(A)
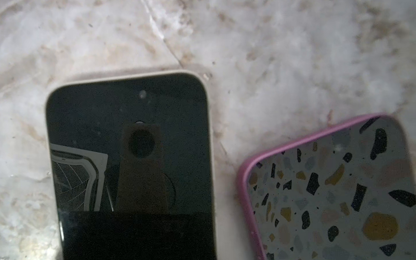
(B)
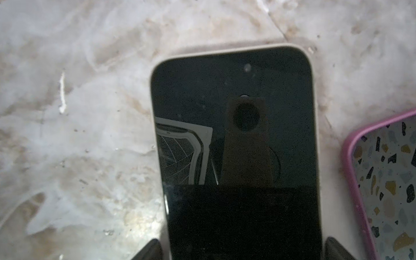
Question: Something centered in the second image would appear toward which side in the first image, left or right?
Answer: left

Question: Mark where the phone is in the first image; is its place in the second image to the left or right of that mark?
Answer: right

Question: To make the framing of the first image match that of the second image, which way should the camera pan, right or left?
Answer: left

